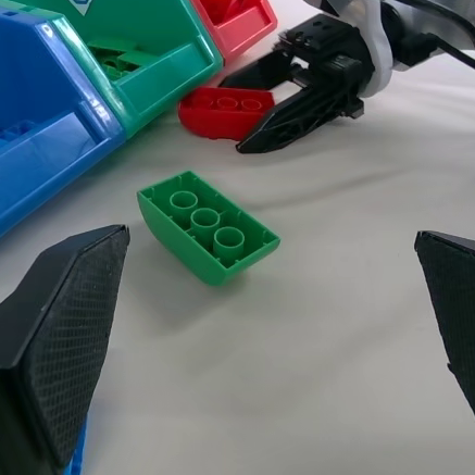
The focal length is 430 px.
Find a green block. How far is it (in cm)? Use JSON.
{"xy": [211, 235], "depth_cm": 18.4}
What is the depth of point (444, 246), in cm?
9.1
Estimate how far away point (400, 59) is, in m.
0.293
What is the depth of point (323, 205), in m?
0.239
